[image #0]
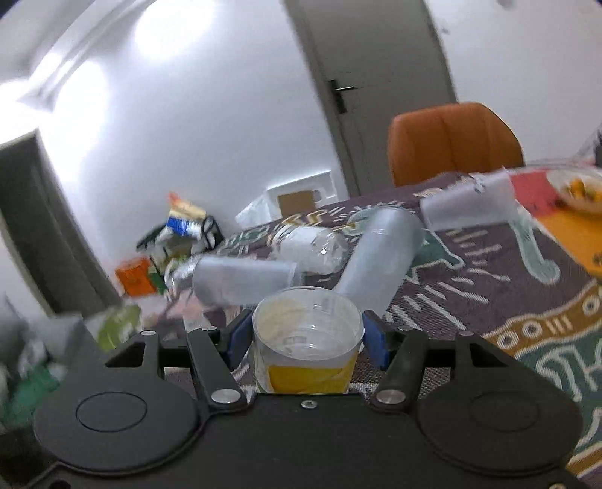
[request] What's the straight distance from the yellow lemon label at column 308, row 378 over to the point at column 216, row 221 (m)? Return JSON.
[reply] {"estimate_m": 2.1}
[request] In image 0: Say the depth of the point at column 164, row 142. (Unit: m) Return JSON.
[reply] {"estimate_m": 1.8}
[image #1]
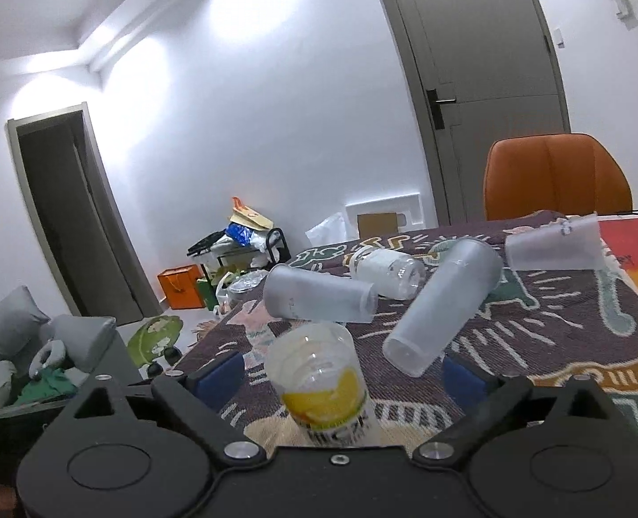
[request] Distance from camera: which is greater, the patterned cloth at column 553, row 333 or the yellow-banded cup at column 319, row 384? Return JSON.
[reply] {"estimate": "patterned cloth"}
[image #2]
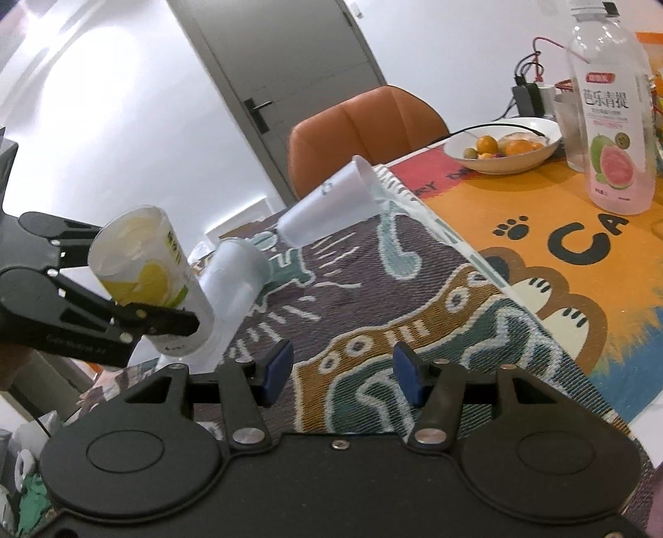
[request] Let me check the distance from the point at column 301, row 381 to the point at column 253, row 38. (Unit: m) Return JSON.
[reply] {"estimate_m": 1.8}
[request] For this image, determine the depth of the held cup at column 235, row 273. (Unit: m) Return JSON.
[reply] {"estimate_m": 0.3}
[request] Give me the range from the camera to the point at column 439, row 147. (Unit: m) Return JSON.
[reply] {"estimate_m": 0.6}
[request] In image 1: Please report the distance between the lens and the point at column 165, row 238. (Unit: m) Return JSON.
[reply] {"estimate_m": 2.6}
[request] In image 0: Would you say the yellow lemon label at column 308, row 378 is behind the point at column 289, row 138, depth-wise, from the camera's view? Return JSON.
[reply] {"estimate": false}
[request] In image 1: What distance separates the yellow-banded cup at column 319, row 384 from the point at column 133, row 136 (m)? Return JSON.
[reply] {"estimate_m": 2.8}
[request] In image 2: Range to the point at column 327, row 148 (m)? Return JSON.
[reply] {"estimate_m": 0.8}
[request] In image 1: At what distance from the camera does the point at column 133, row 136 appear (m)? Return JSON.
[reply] {"estimate_m": 2.3}
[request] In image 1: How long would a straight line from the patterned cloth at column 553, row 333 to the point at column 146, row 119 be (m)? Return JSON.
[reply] {"estimate_m": 2.7}
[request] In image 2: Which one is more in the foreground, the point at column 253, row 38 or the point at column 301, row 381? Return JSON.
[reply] {"estimate": "point at column 301, row 381"}
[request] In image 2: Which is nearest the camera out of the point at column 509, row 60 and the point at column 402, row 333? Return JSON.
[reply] {"estimate": "point at column 402, row 333"}
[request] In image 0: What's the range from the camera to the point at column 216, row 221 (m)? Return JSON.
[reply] {"estimate_m": 2.0}
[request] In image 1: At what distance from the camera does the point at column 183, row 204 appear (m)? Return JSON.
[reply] {"estimate_m": 2.4}
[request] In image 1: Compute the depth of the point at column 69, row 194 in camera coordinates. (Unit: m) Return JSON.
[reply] {"estimate_m": 2.3}
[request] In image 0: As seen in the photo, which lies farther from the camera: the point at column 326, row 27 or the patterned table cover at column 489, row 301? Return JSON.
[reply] {"estimate": "point at column 326, row 27"}
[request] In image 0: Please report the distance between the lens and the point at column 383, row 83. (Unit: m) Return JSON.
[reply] {"estimate_m": 1.5}
